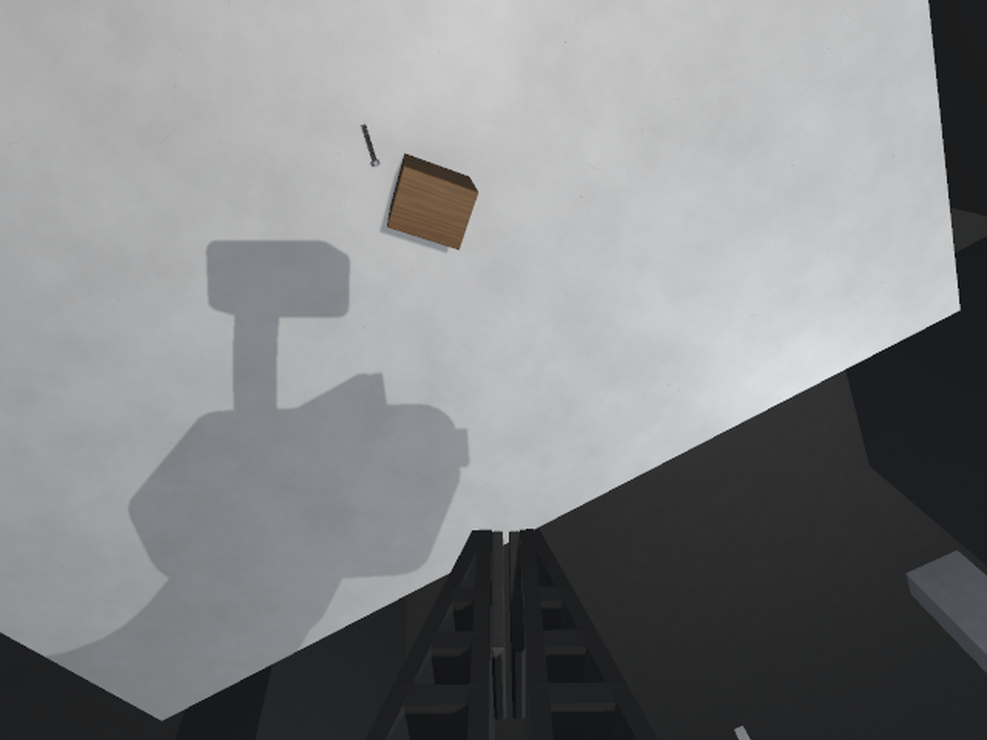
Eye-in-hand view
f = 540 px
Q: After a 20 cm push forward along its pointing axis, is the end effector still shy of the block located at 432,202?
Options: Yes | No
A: Yes
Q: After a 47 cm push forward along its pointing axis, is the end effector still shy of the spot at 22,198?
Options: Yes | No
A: No
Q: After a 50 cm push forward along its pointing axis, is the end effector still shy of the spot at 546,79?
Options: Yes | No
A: No
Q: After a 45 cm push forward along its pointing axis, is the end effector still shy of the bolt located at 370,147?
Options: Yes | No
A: No
